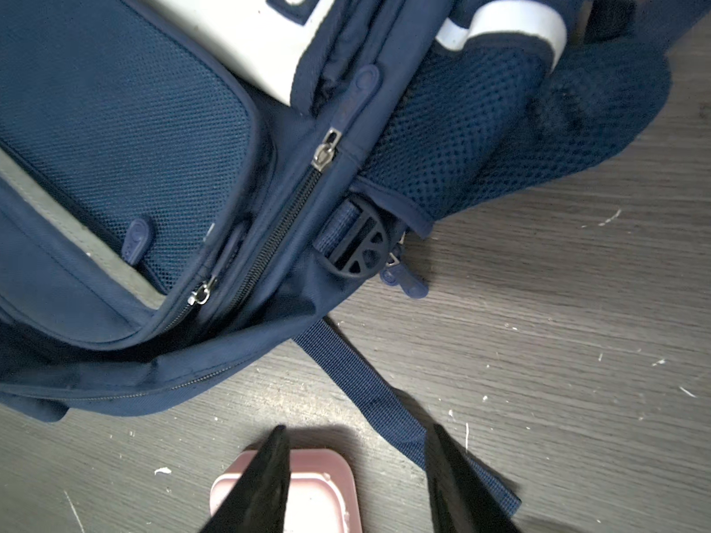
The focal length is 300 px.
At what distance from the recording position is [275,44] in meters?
0.137

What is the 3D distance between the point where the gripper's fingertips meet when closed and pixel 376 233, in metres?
0.073

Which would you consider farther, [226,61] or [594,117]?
[226,61]

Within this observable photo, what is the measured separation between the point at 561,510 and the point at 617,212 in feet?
0.496

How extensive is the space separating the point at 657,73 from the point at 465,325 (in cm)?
13.0

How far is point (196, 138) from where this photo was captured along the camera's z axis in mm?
141

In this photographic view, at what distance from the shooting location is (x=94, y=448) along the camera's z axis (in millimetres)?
253

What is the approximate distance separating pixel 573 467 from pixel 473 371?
0.221ft

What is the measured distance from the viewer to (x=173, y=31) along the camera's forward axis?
0.143 meters

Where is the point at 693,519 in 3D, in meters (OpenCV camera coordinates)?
(0.168, 0.117, 0.143)

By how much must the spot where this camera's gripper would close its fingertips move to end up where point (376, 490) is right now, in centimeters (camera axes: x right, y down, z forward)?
(1.2, 8.1, 9.2)

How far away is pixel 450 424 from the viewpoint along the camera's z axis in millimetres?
174

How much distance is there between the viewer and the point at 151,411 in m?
0.169

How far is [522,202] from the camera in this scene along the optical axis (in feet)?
0.525

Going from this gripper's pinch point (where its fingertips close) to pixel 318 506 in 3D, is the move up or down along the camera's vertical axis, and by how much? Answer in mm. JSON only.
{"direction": "down", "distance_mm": 74}

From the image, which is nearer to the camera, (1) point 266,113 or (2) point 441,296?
(1) point 266,113

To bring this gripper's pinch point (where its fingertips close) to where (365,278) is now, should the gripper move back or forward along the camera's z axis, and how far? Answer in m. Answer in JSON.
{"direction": "forward", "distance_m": 0.037}

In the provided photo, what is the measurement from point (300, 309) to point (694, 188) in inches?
7.78

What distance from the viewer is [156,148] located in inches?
5.73

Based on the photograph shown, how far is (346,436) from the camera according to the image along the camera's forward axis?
19.1 centimetres

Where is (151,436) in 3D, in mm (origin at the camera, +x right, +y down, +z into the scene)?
(-158, 124, 236)

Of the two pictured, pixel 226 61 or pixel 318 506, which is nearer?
pixel 226 61

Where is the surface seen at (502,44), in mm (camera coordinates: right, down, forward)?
(56, -79, 112)

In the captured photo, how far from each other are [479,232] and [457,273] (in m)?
0.024

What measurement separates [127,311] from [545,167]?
0.670ft
